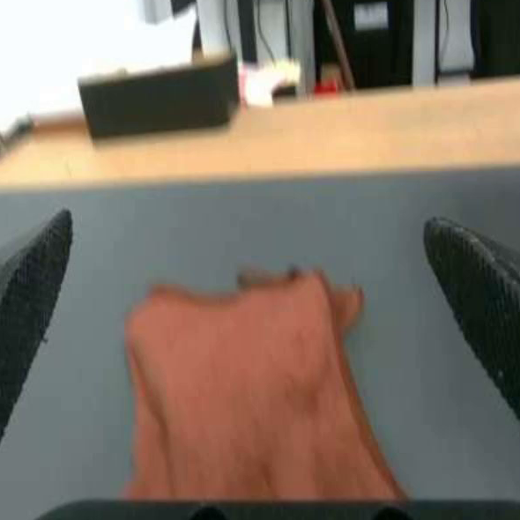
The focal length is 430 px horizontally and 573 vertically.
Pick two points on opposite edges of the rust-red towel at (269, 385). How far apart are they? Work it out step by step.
Real span ≈ 12.8 cm
Opposite edges: (133, 387), (355, 385)
Apparent span = √((355 - 133)² + (387 - 385)²) = 222 px
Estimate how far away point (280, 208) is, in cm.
40.4
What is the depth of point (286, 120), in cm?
60.4
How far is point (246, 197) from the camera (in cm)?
43.6
